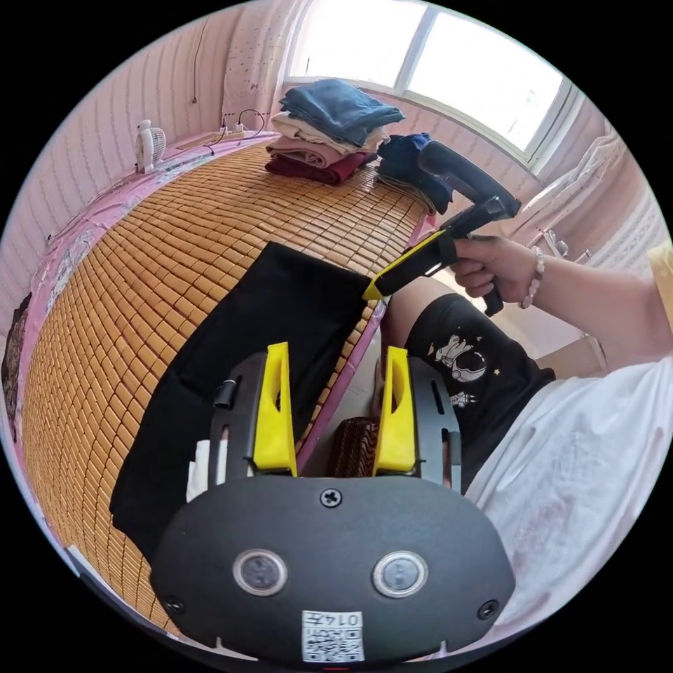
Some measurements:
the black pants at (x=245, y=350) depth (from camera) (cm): 24.1
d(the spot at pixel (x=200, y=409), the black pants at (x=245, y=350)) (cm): 9.8
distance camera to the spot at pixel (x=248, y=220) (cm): 35.7
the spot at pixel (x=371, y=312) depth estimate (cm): 32.1
